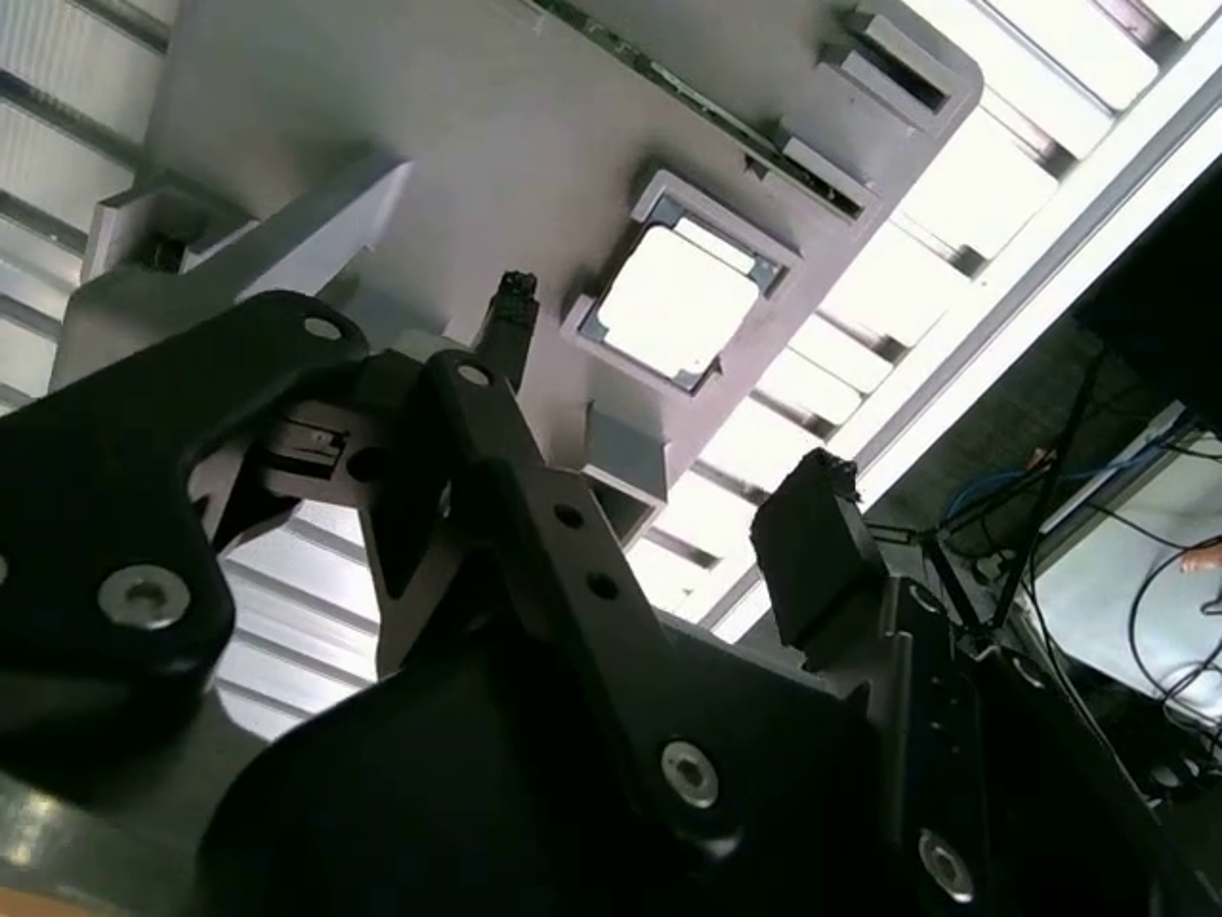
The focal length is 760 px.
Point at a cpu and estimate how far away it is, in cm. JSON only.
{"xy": [673, 306], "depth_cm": 25.1}
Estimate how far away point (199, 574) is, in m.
0.064
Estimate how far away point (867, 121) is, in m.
0.232
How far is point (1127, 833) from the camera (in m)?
0.085
